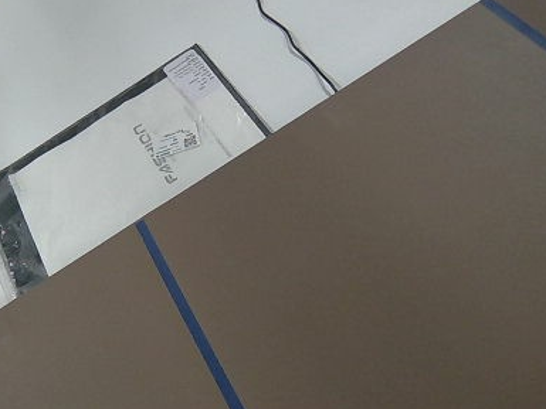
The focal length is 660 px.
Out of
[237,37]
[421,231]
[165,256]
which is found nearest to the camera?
[421,231]

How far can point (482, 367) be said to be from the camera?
0.486 metres

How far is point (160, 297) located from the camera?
58.4 centimetres

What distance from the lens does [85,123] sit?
874mm

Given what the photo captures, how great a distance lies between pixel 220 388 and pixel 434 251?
0.672ft

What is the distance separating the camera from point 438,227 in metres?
0.553

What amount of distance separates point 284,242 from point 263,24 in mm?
412

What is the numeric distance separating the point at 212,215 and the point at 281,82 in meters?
0.272

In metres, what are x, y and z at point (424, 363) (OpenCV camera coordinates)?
(0.112, 0.118, 0.498)

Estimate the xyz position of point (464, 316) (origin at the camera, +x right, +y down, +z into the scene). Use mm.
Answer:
(143, 85, 509)

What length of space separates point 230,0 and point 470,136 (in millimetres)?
469

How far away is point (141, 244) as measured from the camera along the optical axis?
2.036ft

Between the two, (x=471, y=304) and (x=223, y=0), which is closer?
(x=471, y=304)

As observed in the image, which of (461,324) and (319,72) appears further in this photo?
(319,72)

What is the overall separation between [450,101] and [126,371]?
37.5 centimetres

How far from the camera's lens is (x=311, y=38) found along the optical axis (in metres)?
0.852

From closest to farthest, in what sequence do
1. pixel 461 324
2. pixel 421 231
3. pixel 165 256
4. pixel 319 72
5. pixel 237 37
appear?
pixel 461 324, pixel 421 231, pixel 165 256, pixel 319 72, pixel 237 37

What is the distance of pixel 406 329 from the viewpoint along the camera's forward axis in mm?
515

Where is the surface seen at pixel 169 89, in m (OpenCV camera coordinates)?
(-0.137, -0.152, 0.867)

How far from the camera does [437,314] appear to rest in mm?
515

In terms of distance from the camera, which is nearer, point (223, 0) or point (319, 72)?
point (319, 72)

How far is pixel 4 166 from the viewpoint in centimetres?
87.4

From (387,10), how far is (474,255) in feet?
1.375
